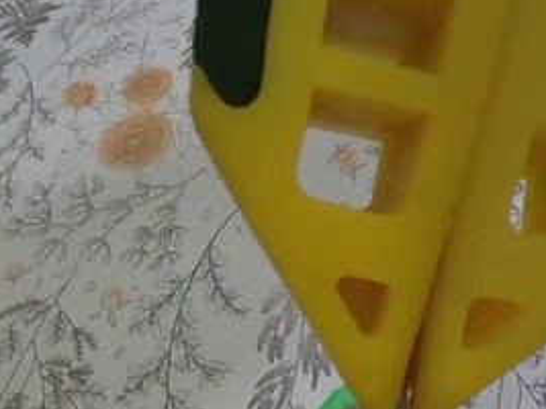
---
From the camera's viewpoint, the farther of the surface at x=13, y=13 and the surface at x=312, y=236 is the surface at x=13, y=13.
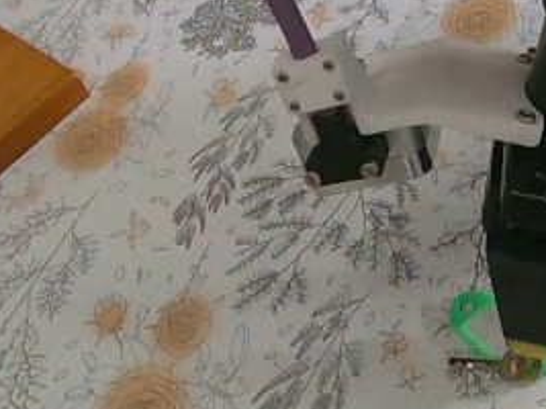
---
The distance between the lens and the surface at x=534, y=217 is 0.203m.
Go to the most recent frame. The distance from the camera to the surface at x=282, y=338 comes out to 0.338m.
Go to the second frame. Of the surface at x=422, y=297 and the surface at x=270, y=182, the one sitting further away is the surface at x=270, y=182.
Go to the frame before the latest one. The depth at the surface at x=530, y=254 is 0.071m.
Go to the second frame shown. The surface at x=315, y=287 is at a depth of 0.349m.
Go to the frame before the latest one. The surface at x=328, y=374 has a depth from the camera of 0.313m.
